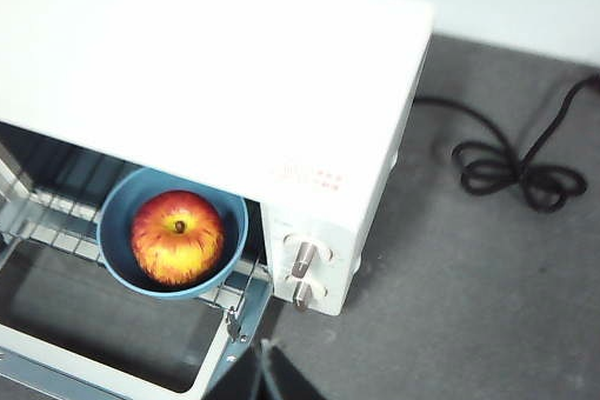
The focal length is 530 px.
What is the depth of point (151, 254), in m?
0.40
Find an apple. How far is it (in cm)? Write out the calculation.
Location: (178, 228)
Edge pixels: (177, 191), (177, 285)
Apparent span = 285 - 191 = 94 px
Actual span ≈ 7.3 cm
Distance = focal length · actual span / apparent span = 530 · 7.3 / 94 = 41.2 cm
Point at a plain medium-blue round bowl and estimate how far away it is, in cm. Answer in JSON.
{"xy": [141, 185], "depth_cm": 43.9}
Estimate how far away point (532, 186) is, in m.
0.56
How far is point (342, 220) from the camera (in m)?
0.34
